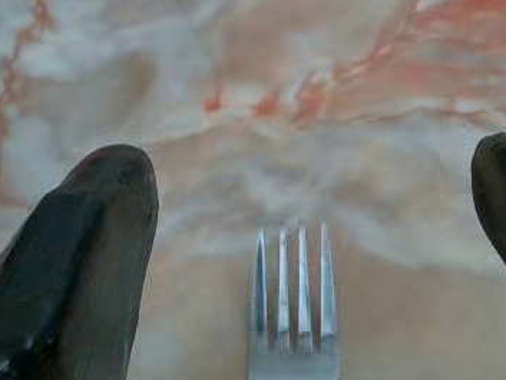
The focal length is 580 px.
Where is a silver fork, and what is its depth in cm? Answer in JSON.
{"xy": [285, 346], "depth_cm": 15.2}
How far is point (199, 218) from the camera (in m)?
0.193
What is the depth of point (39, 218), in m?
0.071
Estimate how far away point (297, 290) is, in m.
0.165
